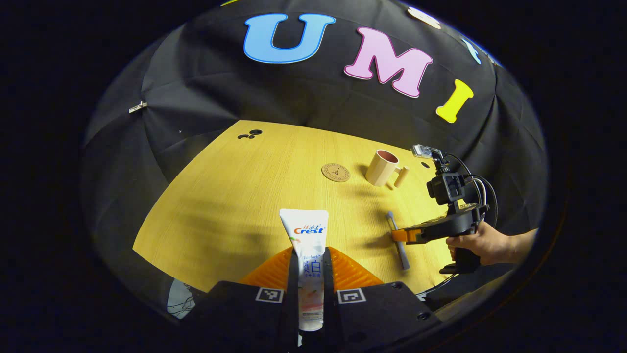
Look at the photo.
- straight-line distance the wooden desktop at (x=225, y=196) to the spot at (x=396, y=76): 29.8 in
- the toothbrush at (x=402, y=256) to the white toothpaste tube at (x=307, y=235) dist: 11.4 in
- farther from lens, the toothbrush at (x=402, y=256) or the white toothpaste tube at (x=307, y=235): the toothbrush
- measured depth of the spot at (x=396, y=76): 17.2 in
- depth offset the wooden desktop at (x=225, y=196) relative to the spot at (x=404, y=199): -4.9 in
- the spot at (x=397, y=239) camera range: 11.3 in
